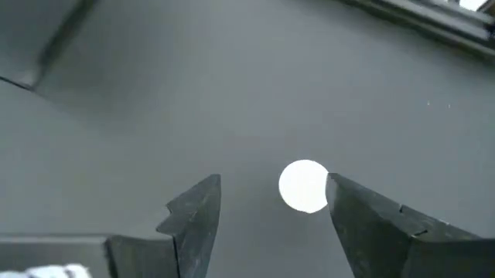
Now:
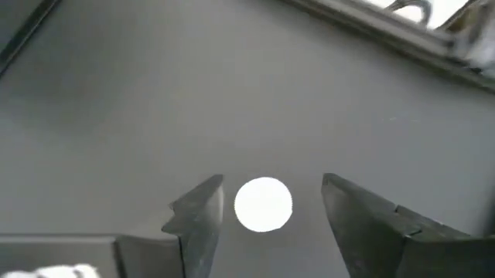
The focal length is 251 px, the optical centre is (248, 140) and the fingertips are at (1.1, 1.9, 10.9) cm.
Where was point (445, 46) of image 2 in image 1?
[487, 29]
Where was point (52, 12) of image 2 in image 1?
[91, 9]
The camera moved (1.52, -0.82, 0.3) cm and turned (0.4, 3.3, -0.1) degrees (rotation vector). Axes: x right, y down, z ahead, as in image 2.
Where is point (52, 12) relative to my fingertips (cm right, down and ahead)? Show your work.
Same point in image 1: (91, 9)
Lens distortion: small
Without the rotation = (91, 9) rotated by (-0.4, -3.3, 0.1) degrees = (71, 6)
Disparity in x = 71 - 52 = 19 px
Pixels from centre = 71 - 248 = -177 px
Depth = (focal length × move right - pixels from centre × move ahead) / disparity = (251 × 1.52 - (-177) × 0.3) / 19 = (381.52 - (-53.1)) / 19 = 434.62 / 19 = 22.9 cm
Right of the camera ≈ -18.1 cm
Down from the camera ≈ -11.8 cm
From the fingertips = (right, down, depth) - fingertips = (-18.1, -11.8, 22.9) - (1.1, 1.9, 10.9) = (-19.2, -13.7, 12.0) cm
If I closed now, would that point be between the fingertips? no
